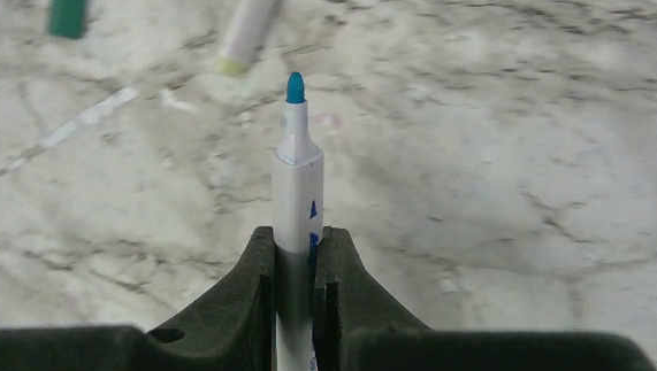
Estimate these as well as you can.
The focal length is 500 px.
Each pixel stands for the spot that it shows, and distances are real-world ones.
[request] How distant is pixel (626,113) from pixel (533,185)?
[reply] In the real scene, pixel (533,185) and pixel (626,113) are separated by 0.036 meters, point to point.
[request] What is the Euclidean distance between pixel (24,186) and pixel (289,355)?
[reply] The distance of pixel (24,186) from pixel (289,355) is about 0.176 meters.
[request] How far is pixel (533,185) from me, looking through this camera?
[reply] The z-distance from the camera to pixel (533,185) is 0.171 meters.
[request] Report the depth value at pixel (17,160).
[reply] The camera sees pixel (17,160) at a depth of 0.238 meters.
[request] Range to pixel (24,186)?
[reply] The distance between the lens and pixel (24,186) is 0.242 meters.
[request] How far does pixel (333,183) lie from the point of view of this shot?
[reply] Pixel (333,183) is at a depth of 0.193 meters.
